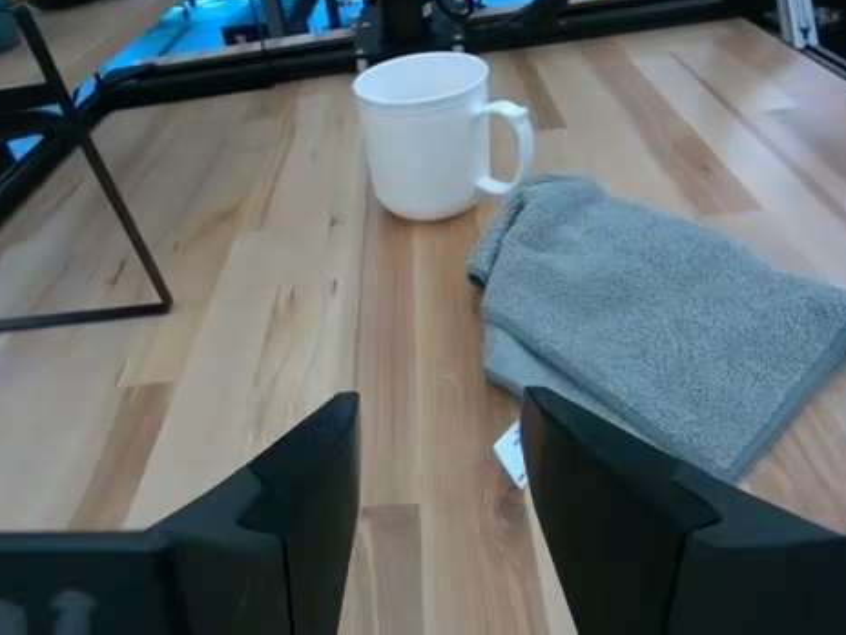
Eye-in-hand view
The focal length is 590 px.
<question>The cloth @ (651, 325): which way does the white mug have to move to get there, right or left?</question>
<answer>right</answer>
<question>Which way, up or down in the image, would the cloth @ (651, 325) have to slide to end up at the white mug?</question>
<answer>up</answer>
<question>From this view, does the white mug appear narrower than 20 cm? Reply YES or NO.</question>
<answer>YES.</answer>
